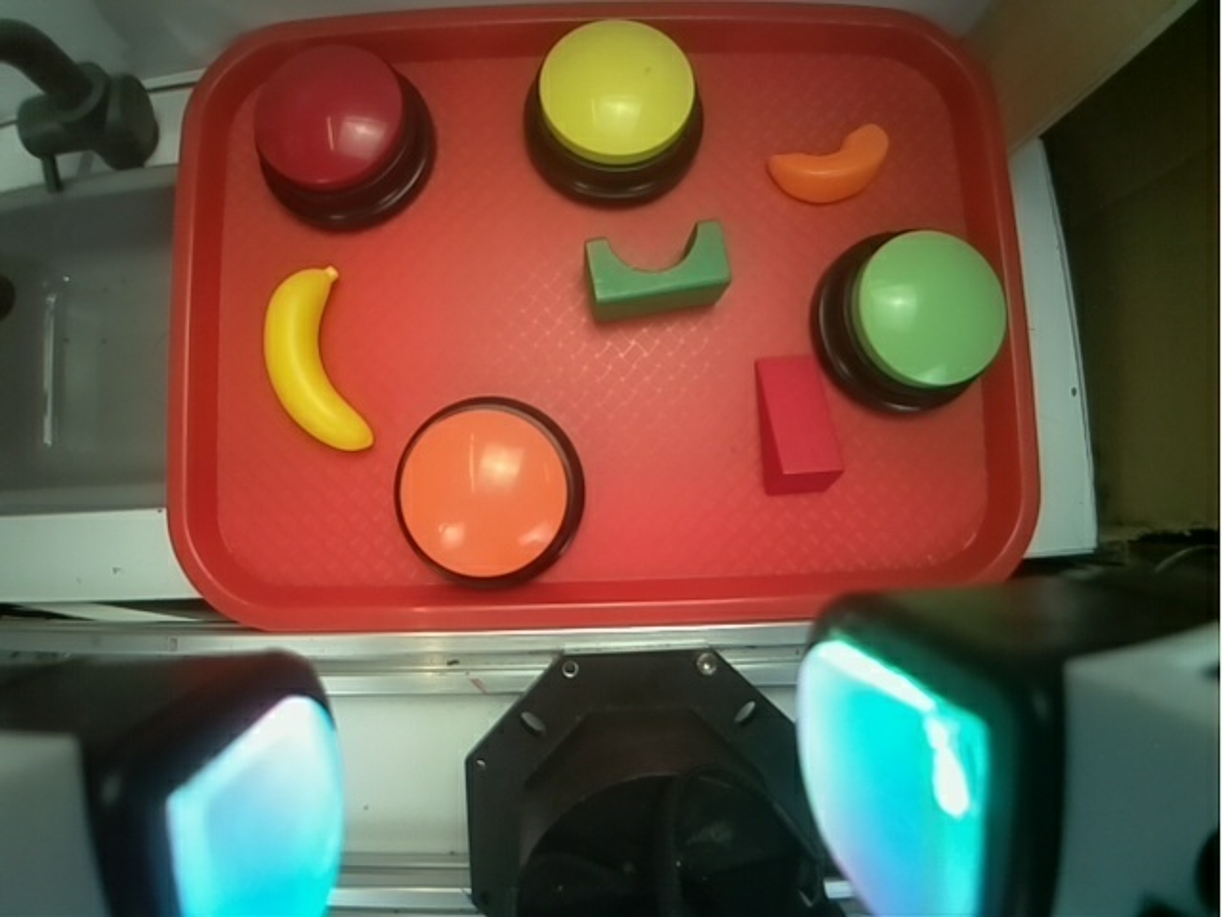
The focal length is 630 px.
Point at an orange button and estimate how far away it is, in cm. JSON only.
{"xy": [487, 488], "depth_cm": 26.4}
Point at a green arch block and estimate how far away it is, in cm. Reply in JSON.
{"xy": [657, 281], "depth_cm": 28.6}
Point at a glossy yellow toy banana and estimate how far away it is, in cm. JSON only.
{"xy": [310, 358], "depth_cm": 29.0}
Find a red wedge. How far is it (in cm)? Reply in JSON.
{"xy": [797, 425], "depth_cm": 29.0}
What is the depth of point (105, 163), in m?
0.311
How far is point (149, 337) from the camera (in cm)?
30.3
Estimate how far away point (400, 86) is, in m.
0.291
